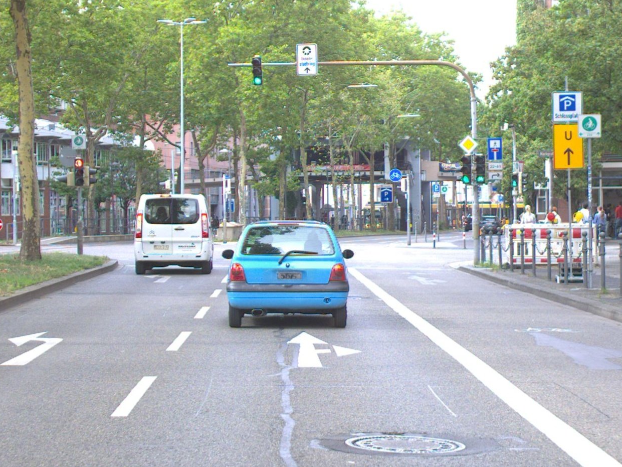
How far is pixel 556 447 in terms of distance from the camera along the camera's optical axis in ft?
36.0

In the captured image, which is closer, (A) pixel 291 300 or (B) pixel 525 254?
(A) pixel 291 300

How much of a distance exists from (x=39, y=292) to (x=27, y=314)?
4.91 m

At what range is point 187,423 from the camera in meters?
11.9

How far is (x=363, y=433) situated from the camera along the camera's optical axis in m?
11.6

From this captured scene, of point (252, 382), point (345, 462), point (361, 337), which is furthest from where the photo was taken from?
point (361, 337)

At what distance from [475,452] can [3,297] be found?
1530 cm

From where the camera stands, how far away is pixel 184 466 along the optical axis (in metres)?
10.0

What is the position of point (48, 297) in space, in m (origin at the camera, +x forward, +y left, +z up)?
(27.90, 4.25, -1.03)

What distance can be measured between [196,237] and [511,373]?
1013 inches

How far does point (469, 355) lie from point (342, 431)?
6075 millimetres

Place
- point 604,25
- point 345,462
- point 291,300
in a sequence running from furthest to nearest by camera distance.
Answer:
point 604,25 > point 291,300 > point 345,462

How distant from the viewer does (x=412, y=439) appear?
11.3 m

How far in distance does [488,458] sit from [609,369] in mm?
6046

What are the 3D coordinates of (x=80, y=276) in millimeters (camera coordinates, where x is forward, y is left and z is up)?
(34173, 4572, -844)

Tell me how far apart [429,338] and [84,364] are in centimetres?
474

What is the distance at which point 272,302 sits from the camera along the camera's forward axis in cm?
2145

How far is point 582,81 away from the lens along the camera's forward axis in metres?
38.1

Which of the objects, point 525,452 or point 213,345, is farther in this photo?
point 213,345

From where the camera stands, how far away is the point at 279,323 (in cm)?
2211

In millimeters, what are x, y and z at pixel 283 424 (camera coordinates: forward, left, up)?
(11965, 192, -1320)

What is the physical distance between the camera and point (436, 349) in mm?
18345
